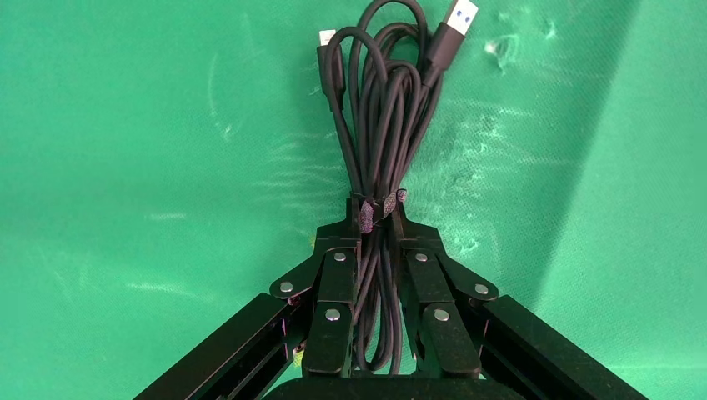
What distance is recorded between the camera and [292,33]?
0.159 metres

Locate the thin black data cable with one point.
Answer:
(379, 108)

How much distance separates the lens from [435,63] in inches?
5.44
